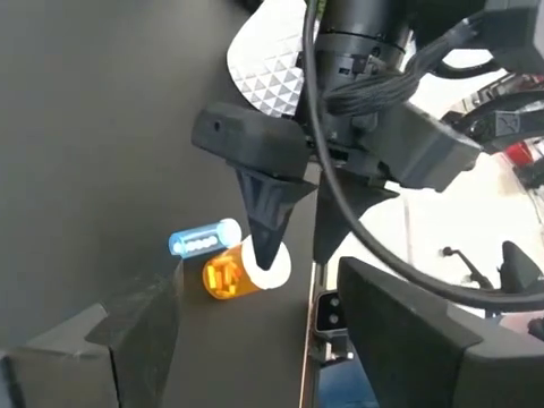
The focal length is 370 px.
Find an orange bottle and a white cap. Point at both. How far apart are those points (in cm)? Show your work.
Orange bottle: at (234, 277), depth ≈ 29.1 cm
White cap: at (269, 279), depth ≈ 27.6 cm
Gap in the image plane ≈ 2.6 cm
Depth gap = 29.1 - 27.6 = 1.5 cm
Total distance = √(gap in the image plane² + depth gap²) = √(2.6² + 1.5²) = 3.0 cm
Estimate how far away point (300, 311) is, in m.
0.376
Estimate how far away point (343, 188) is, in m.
0.276
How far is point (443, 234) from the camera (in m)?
2.750
